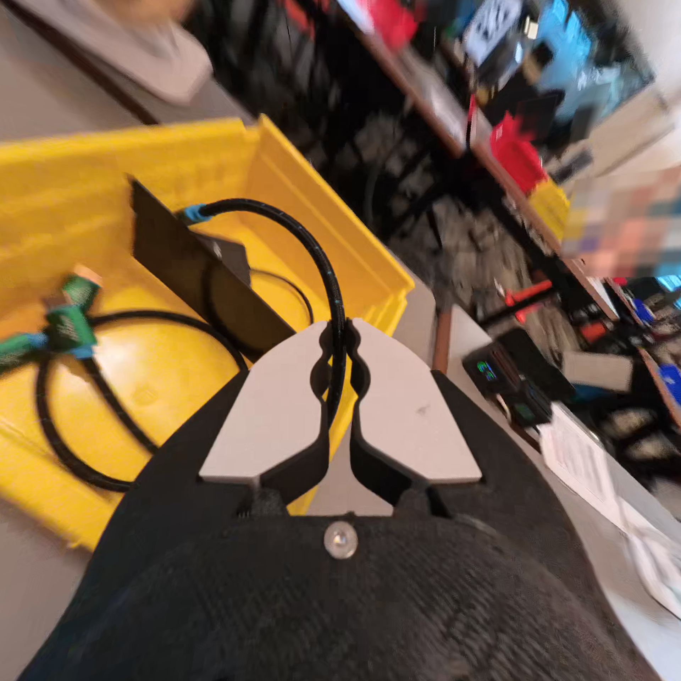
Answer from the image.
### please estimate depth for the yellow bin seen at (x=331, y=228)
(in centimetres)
30 centimetres

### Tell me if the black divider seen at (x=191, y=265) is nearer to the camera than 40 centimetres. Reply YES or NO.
YES

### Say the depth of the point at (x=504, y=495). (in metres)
0.06 metres

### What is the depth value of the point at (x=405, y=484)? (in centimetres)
7 centimetres

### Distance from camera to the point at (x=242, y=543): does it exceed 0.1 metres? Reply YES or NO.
NO

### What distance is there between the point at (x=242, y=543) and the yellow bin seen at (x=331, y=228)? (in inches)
12 inches

